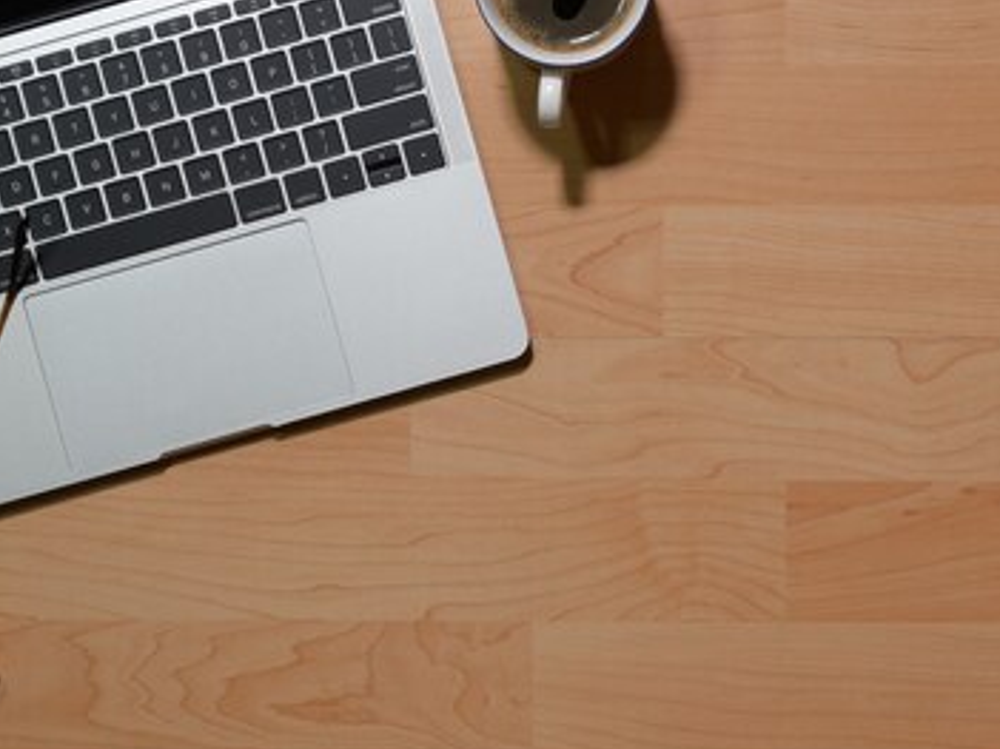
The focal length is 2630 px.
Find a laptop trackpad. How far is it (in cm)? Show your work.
Pixel: (189, 348)
Opposite edges: (47, 385), (329, 311)
Span in pixels = sqrt((329 - 47)^2 + (385 - 311)^2) = 292 px
True span ≈ 13.5 cm
Distance = focal length * true span / span in pixels = 2630 * 13.5 / 292 = 121.6 cm
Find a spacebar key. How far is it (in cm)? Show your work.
Pixel: (138, 234)
Opposite edges: (41, 263), (232, 209)
Span in pixels = sqrt((232 - 41)^2 + (263 - 209)^2) = 198 px
True span ≈ 9.1 cm
Distance = focal length * true span / span in pixels = 2630 * 9.1 / 198 = 120.9 cm
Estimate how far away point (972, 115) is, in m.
1.225
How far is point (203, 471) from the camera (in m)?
1.235
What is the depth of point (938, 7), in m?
1.224
